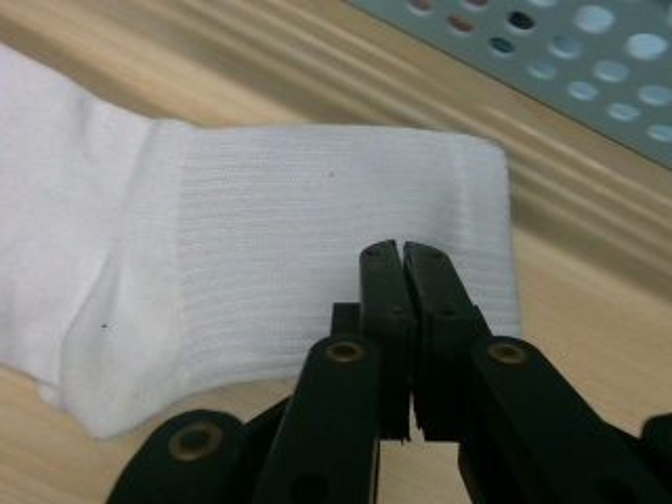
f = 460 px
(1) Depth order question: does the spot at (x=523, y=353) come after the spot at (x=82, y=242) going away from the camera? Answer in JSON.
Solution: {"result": false}
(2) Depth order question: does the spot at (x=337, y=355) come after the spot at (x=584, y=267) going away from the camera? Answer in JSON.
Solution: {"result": false}
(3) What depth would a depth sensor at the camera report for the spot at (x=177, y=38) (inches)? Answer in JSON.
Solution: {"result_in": 6.6}
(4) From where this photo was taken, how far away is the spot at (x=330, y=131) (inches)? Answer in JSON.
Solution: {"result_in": 6.1}
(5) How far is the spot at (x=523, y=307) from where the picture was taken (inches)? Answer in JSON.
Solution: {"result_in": 6.4}
